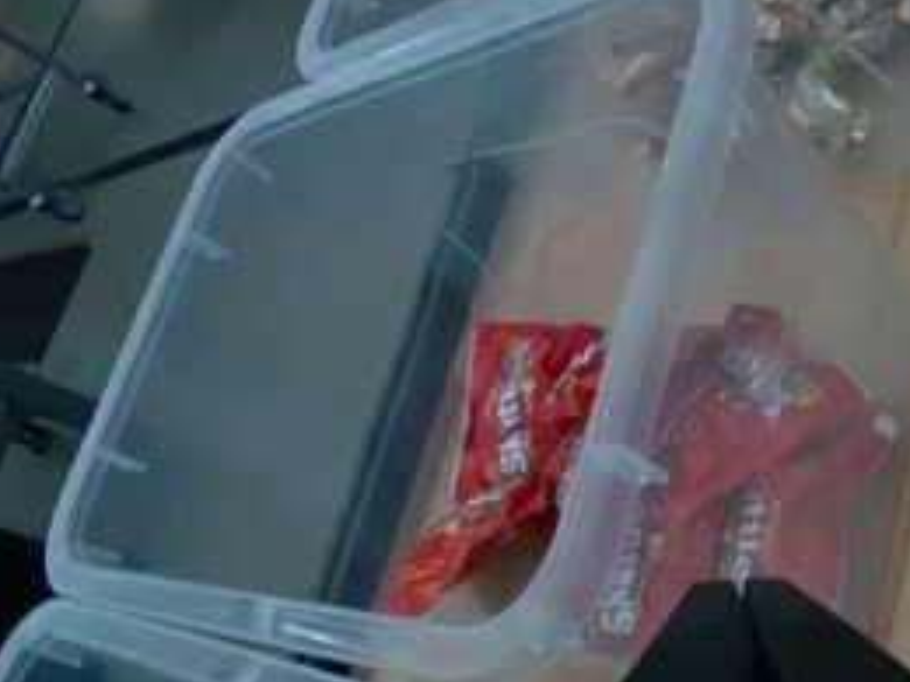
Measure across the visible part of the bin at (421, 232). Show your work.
True span ≈ 26.9 cm
Edges: (108, 395), (894, 259)
Span in the image = √((894 − 108)² + (395 − 259)²) = 798 px
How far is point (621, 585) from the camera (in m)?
0.249
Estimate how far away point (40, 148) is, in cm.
388.2
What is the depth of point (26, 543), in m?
2.212
